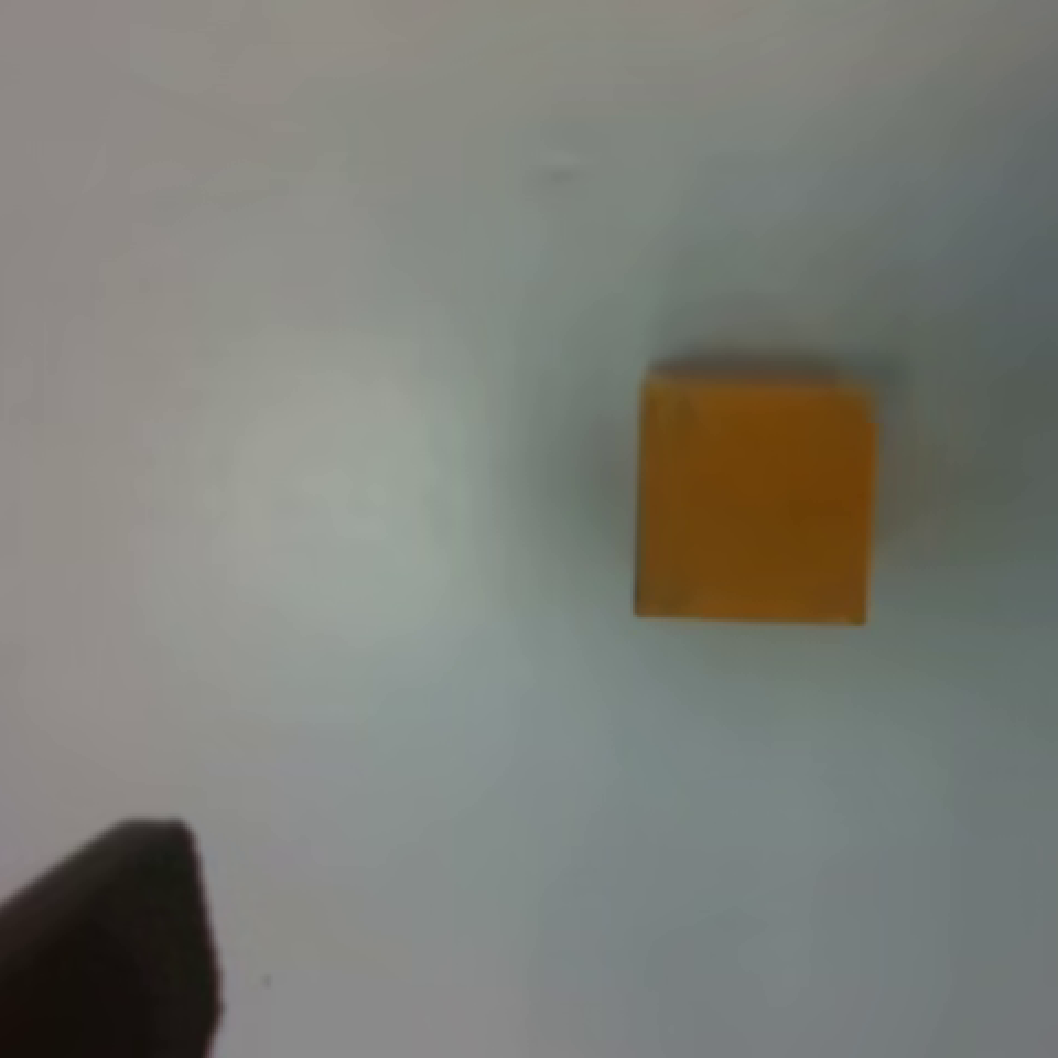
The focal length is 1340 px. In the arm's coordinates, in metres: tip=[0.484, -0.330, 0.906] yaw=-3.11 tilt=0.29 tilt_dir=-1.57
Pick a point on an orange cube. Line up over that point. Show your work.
Orange cube: at (757, 499)
Spot straight below the gripper: (687, 640)
Gap right in the picture ≈ 0.012 m
Gap up in the picture ≈ 0.024 m
Picture right, in the arm's axes = (cos(yaw), sin(yaw)) = (cos(-3.11), sin(-3.11)) = (-1.000, -0.032)
Picture up, in the arm's axes = (-sin(yaw), cos(yaw)) = (0.032, -1.000)
Move = gap right · picture right + gap up · picture up = 0.012 · (-1.000, -0.032) + 0.024 · (0.032, -1.000) = (-0.011, -0.024) m
New position = tip + move = (0.484, -0.330) + (-0.011, -0.024) = (0.473, -0.354) m
Length of the move = √((-0.011)² + (-0.024)²) = 0.026 m
Lined up to begin with (within 0.02 m)? 0.026 ≥ 0.02, so no
